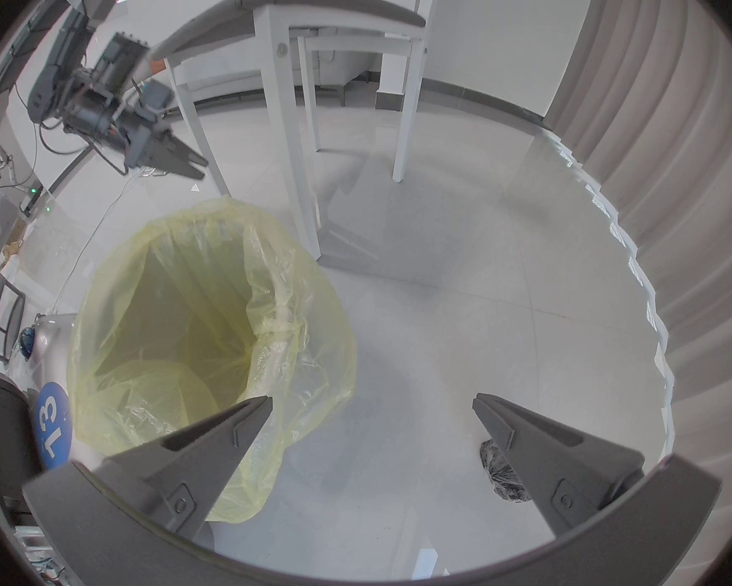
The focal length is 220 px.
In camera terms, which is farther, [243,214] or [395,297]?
[395,297]

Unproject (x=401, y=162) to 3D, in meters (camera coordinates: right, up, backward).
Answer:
(0.099, 0.364, -0.546)

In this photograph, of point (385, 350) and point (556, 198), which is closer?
point (385, 350)

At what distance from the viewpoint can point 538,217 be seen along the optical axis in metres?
0.577

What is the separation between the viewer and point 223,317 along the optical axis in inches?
10.71

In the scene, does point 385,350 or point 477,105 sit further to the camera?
point 477,105

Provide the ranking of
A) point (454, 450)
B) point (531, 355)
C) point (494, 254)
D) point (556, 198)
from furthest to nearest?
point (556, 198), point (494, 254), point (531, 355), point (454, 450)

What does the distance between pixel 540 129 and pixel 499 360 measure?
1992 mm

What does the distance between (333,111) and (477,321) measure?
3.833ft

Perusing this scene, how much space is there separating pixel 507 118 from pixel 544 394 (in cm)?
183.6

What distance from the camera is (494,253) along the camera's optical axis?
48.8cm

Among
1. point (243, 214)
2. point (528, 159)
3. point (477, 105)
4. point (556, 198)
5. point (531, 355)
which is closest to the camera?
point (243, 214)

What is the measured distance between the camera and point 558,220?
58.4cm

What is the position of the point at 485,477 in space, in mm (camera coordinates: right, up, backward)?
(203, -314, -269)

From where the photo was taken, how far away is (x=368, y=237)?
0.494 meters

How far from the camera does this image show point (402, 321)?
1.317ft

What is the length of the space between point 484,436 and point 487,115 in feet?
5.751

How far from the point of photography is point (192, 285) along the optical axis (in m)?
0.218

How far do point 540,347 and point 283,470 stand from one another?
54.2cm

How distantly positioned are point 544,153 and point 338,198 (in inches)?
50.36

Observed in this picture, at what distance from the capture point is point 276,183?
592mm

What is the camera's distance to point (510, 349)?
37.6cm

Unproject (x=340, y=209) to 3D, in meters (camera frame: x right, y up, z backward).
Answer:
(-0.067, 0.215, -0.537)
